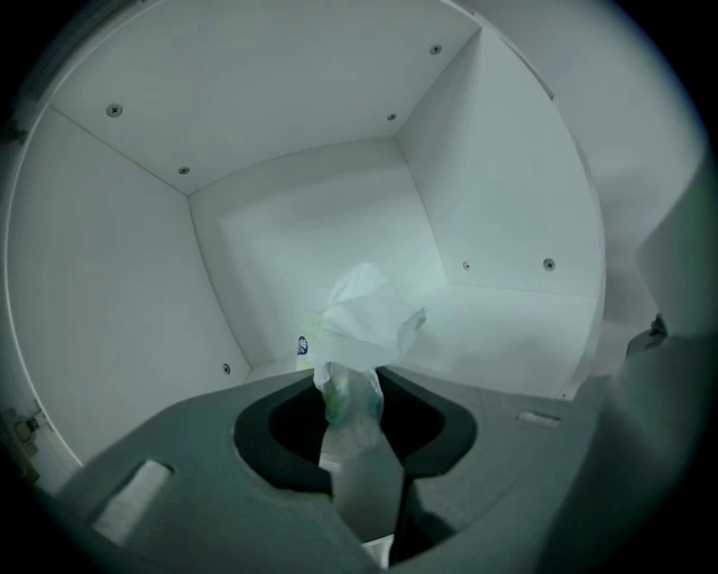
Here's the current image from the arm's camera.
The spot at [421, 161] to the spot at [333, 228], how far?
[1] 19.2 cm [2] 30.7 cm
Answer: [1] 19.2 cm
Would you say the spot at [465, 360] or the spot at [332, 145] is farther from the camera?
[1] the spot at [332, 145] [2] the spot at [465, 360]
Answer: [1] the spot at [332, 145]
How far does the camera sit from the spot at [261, 339]?
[1] 36.5 cm [2] 84.4 cm [3] 55.5 cm [4] 24.0 cm
Answer: [4] 24.0 cm
depth of the spot at [470, 344]
[1] 27.7 cm [2] 14.7 cm
Answer: [2] 14.7 cm
Along the viewing direction, how far away is the spot at [333, 228]?
[1] 48.1 cm [2] 25.5 cm
Answer: [2] 25.5 cm
Say the depth of the spot at [421, 161].
[1] 24.3 cm [2] 89.1 cm [3] 170.5 cm [4] 46.5 cm
Answer: [1] 24.3 cm
